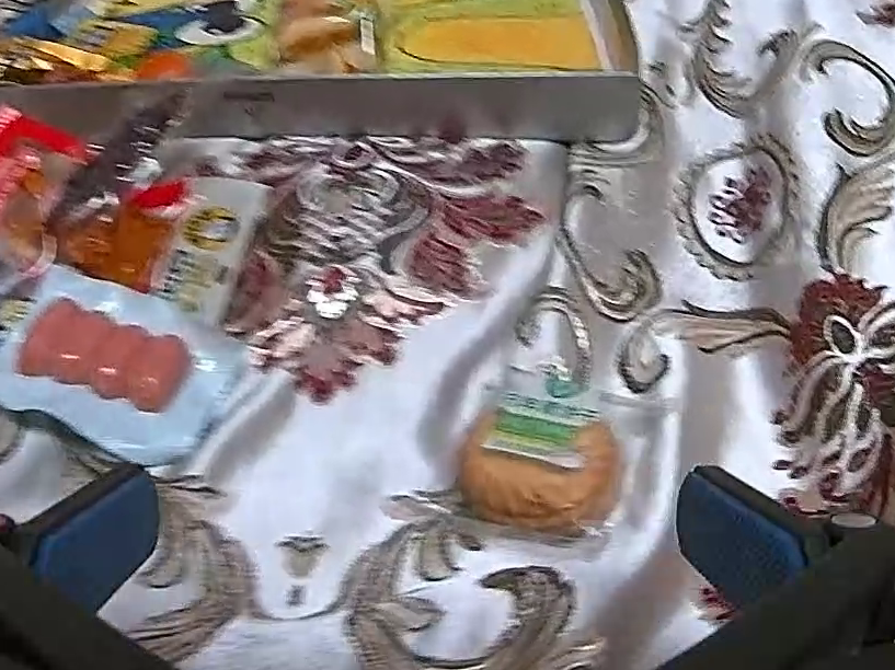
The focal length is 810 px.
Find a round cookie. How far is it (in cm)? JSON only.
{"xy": [504, 486], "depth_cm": 23.3}
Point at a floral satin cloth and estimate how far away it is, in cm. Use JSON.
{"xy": [869, 264], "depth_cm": 25.5}
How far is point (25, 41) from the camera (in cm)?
40.5
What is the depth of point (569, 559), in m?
0.22
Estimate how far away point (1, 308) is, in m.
0.29
